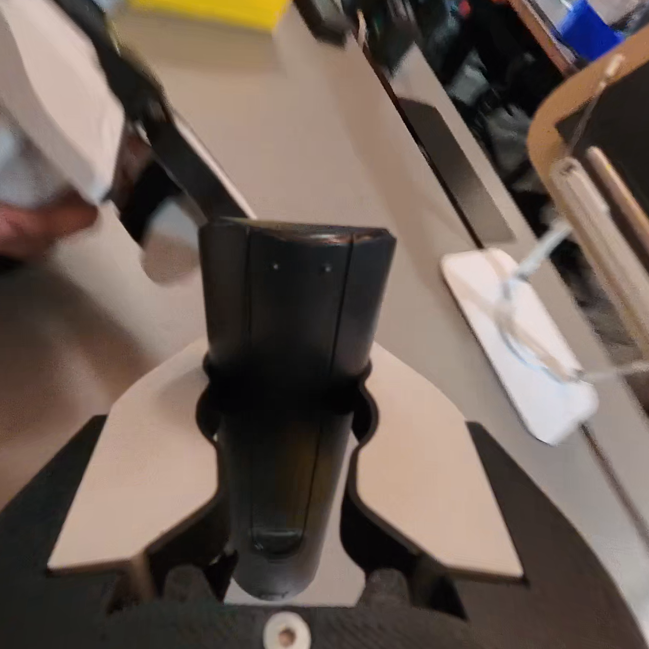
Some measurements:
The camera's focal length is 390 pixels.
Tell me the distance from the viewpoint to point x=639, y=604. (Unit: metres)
0.380
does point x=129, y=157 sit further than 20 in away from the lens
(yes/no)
No
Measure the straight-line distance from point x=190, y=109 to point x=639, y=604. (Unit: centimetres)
61.7
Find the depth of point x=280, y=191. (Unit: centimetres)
37.0
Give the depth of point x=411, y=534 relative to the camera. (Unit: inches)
2.6
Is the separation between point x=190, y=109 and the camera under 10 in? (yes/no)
No
